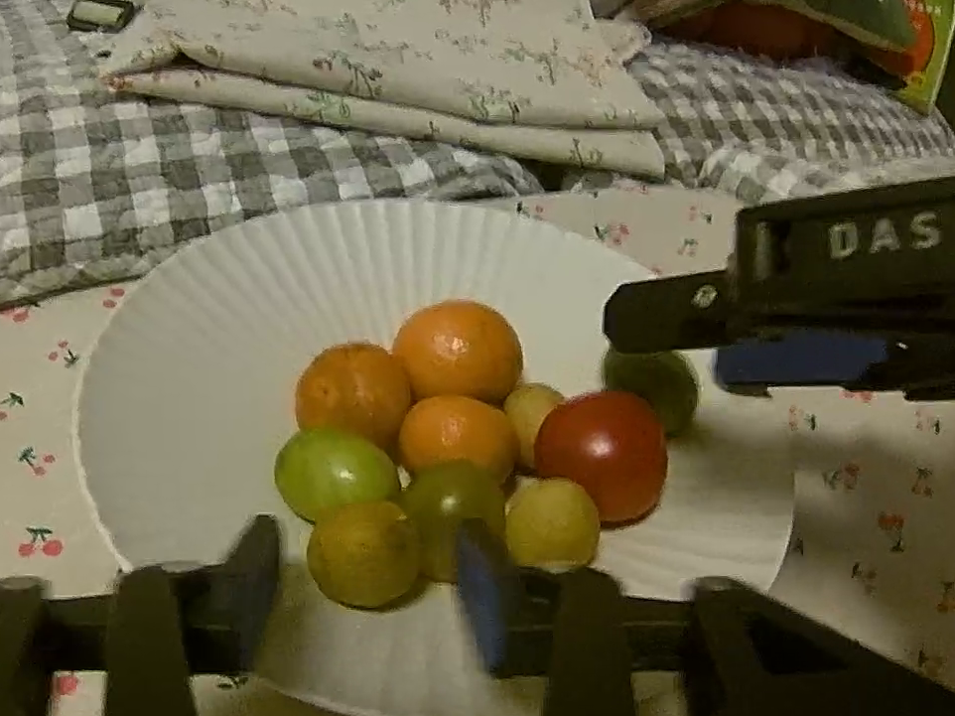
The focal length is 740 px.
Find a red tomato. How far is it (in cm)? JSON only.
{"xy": [602, 443], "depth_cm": 19.1}
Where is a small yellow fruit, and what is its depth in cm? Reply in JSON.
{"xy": [552, 518], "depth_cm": 17.8}
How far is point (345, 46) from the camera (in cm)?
40.3
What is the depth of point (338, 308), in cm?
26.6
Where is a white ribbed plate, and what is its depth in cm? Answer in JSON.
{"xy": [182, 411], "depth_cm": 21.2}
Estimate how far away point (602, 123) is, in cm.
37.9
